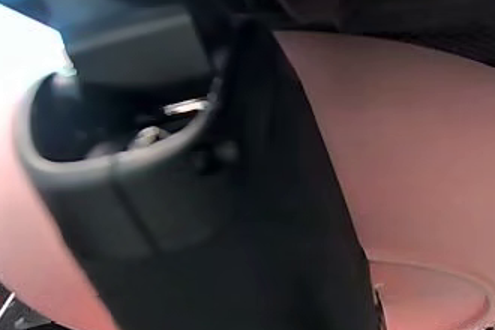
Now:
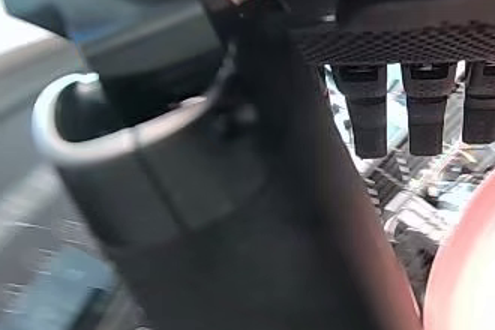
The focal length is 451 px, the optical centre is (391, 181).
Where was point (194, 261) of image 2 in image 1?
on the gripper
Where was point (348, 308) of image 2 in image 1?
on the gripper
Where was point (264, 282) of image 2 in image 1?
on the gripper
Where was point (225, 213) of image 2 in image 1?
on the gripper
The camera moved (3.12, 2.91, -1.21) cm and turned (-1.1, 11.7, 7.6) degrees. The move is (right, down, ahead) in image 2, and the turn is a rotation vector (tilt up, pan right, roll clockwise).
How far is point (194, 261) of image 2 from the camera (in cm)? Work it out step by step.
Same point in image 1: it moves with the camera, so can't triangulate
Depth by eye ≈ 5.2 cm
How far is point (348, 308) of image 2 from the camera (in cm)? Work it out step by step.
Same point in image 1: it moves with the camera, so can't triangulate
Depth by eye ≈ 6.2 cm
